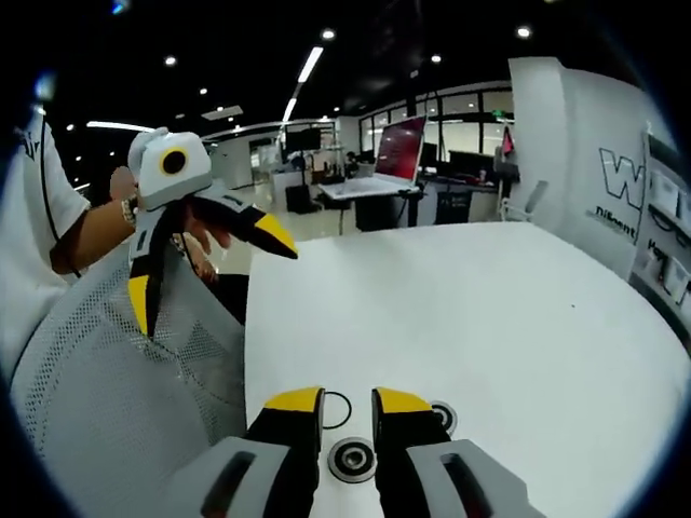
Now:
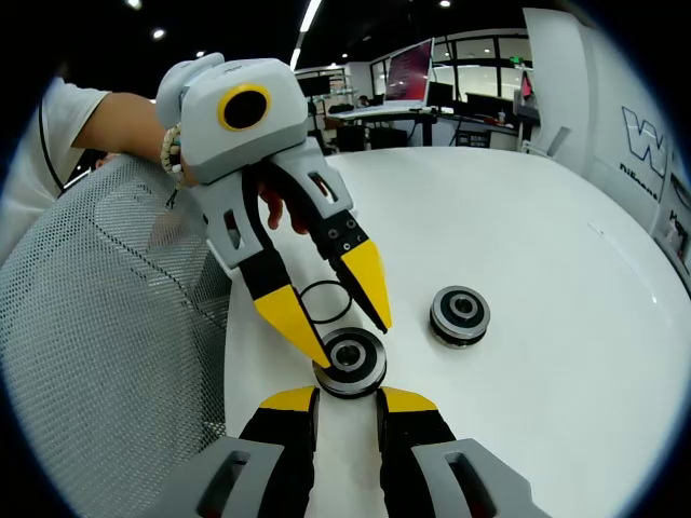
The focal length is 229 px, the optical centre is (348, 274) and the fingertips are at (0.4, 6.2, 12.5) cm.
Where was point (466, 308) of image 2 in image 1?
[440, 418]
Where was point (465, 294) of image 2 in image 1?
[439, 406]
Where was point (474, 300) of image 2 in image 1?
[445, 412]
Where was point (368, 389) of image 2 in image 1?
[368, 478]
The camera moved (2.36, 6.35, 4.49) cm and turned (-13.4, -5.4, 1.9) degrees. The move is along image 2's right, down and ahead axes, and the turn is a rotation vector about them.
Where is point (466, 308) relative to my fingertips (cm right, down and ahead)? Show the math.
Match in image 1: (440, 418)
Lens distortion: too large to triangulate
Depth ≈ 13.6 cm
Right of the camera ≈ 7.9 cm
Down from the camera ≈ 2.2 cm
Offset = (right, down, depth) - fingertips = (7.9, 2.2, 13.6) - (0.4, 6.2, 12.5) = (7.5, -4.0, 1.1) cm
Would closing now pinch that exact spot? no
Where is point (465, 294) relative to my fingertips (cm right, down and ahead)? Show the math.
Match in image 1: (439, 406)
Lens distortion: too large to triangulate
Depth ≈ 14.3 cm
Right of the camera ≈ 8.1 cm
Down from the camera ≈ 1.3 cm
Offset = (right, down, depth) - fingertips = (8.1, 1.3, 14.3) - (0.4, 6.2, 12.5) = (7.7, -4.9, 1.8) cm
Would closing now pinch that exact spot? no
